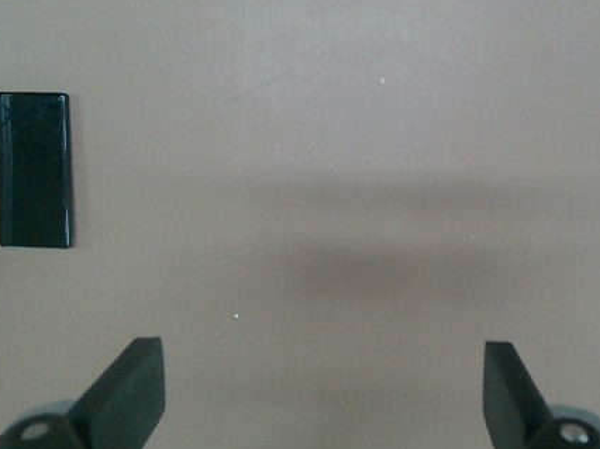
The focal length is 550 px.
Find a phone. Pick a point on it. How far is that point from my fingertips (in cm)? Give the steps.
Where the fingertips would meet: pixel (329, 353), depth ≈ 16.4 cm
Phone: pixel (31, 121), depth ≈ 53.7 cm
Ahead = object depth − fingertip depth = 53.7 − 16.4 = 37.3 cm
Right of the fingertips ≈ -32.1 cm
Down from the fingertips ≈ -9.3 cm
Straight-line distance = √(ahead² + right² + down²) = √(37.3² + (-32.1)² + (-9.3)²) = 50.1 cm
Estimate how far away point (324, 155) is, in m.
0.545
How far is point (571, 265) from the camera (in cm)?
55.7
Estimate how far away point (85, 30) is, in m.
0.531
